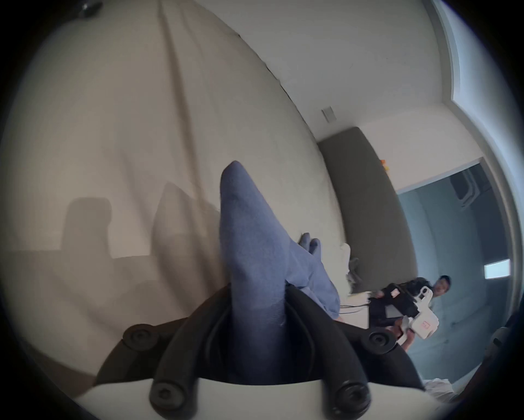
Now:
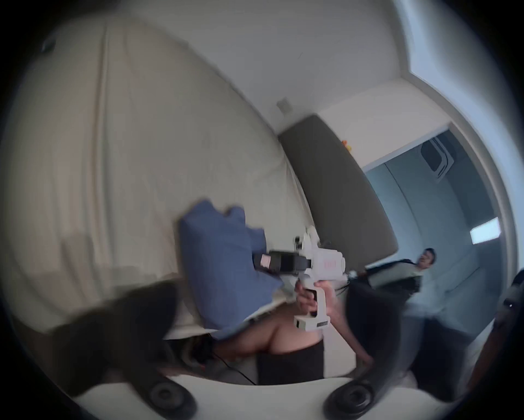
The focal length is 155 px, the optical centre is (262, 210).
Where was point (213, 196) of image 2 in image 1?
[284, 213]
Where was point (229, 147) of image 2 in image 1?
[290, 164]
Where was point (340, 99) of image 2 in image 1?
[382, 115]
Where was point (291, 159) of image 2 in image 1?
[330, 170]
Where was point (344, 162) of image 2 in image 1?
[380, 182]
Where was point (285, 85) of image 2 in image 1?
[331, 96]
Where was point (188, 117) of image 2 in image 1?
[260, 132]
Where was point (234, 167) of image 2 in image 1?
[295, 185]
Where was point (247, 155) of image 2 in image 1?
[302, 170]
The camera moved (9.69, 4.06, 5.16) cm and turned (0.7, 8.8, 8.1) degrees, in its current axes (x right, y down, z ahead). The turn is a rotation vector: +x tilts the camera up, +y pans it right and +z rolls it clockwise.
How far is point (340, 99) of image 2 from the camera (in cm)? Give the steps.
Same point in image 1: (382, 115)
Lens distortion: too large to triangulate
Depth by eye ≈ 124.2 cm
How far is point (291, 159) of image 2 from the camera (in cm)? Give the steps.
Same point in image 1: (330, 170)
Lens distortion: too large to triangulate
Depth by eye ≈ 134.2 cm
